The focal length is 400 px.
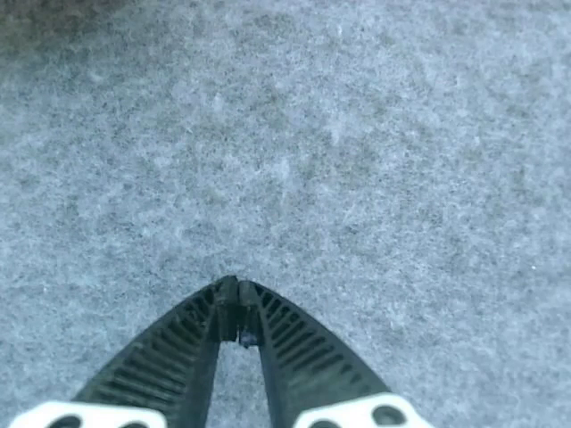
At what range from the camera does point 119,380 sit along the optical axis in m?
0.084

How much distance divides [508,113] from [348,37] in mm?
65

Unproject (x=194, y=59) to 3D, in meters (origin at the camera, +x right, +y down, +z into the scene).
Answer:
(-0.037, -0.058, 0.151)

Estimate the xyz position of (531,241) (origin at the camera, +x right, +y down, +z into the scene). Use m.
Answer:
(0.081, 0.009, 0.138)

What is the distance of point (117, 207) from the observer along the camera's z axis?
146 mm

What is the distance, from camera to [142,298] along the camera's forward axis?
0.475 ft

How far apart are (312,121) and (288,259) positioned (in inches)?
2.04

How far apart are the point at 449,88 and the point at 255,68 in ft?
0.238

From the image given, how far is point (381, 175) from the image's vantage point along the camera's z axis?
14.5 cm

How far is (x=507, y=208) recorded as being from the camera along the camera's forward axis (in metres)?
0.140

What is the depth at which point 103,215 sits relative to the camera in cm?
14.6

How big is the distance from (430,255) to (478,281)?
0.018 m

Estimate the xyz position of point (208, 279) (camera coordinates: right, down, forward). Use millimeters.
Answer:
(-30, 23, 143)

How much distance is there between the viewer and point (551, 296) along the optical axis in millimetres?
135

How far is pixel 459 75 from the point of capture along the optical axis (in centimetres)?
14.8

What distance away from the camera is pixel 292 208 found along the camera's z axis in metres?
0.145

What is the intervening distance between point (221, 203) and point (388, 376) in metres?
0.082

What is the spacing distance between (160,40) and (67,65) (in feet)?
0.122
